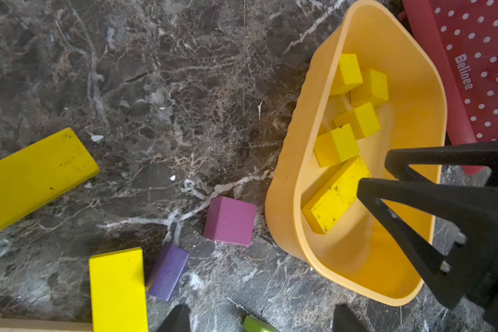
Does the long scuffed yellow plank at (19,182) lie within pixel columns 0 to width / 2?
Yes.

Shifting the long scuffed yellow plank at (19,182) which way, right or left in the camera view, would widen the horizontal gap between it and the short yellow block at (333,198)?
Left.

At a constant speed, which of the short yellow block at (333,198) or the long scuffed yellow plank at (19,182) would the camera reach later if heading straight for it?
The short yellow block.

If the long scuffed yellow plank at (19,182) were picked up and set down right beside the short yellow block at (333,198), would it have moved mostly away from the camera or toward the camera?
Away from the camera.

